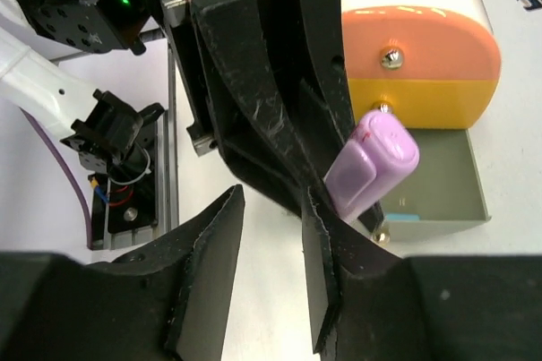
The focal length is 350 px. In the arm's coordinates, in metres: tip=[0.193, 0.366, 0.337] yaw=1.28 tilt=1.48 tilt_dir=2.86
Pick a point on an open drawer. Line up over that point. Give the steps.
Open drawer: pixel (452, 179)
Spot straight below the gripper: (305, 319)
Error right in the picture ≈ 0.181 m
Error up in the picture ≈ 0.141 m
Picture right, in the arm's axes = (cos(yaw), sin(yaw)) = (cos(1.28), sin(1.28)) = (0.287, 0.958)
Picture up, in the arm's axes = (-sin(yaw), cos(yaw)) = (-0.958, 0.287)
Move = error right × picture right + error up × picture up = 0.181 × (0.287, 0.958) + 0.141 × (-0.958, 0.287) = (-0.083, 0.214) m
New position = tip + move = (0.193, 0.366) + (-0.083, 0.214) = (0.110, 0.580) m
Length of the move = √((-0.083)² + 0.214²) = 0.230 m
Lined up already (within 0.02 m)? 0.230 ≥ 0.02, so no
